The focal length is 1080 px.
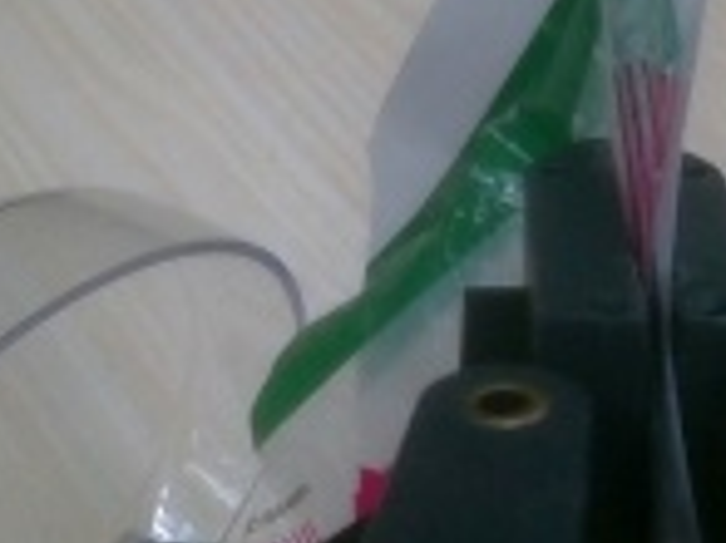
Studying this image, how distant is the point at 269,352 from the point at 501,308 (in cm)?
21.2

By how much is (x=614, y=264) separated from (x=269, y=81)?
256 mm

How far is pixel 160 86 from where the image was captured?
0.33 metres

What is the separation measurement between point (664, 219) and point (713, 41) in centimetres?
28.3

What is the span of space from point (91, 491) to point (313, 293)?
7.4 centimetres

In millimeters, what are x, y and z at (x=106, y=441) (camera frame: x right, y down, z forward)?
(-62, 42, 286)

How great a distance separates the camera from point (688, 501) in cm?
7.5

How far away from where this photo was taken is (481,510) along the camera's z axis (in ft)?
0.20

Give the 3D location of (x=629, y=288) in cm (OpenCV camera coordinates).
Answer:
(2.1, 0.1, 8.2)

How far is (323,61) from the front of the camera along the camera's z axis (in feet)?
1.10

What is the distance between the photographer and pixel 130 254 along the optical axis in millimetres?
116

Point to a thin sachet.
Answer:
(555, 32)

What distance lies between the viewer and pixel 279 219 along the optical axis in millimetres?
313

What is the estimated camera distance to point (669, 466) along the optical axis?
0.08 m

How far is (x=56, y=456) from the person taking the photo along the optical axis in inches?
11.18
